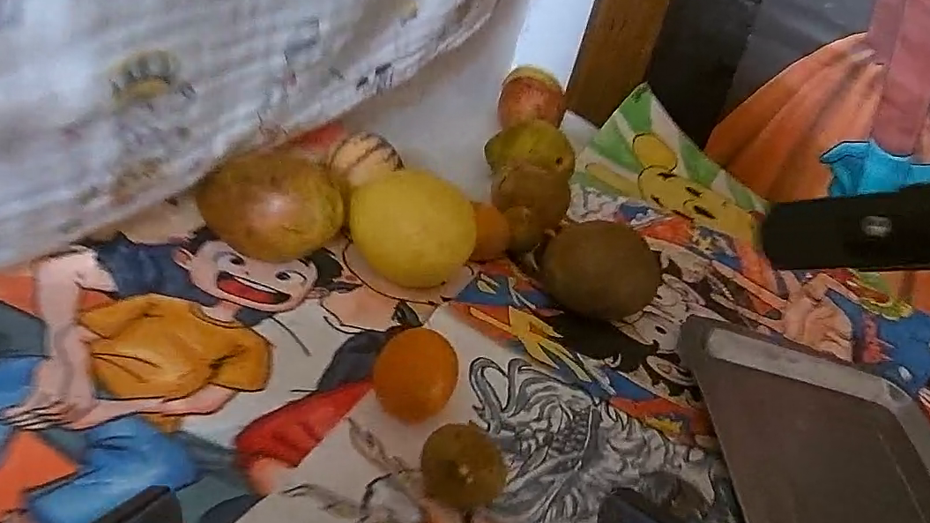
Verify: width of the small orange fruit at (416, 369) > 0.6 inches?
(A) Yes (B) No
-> A
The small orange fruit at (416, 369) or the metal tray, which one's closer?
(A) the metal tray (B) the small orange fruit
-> B
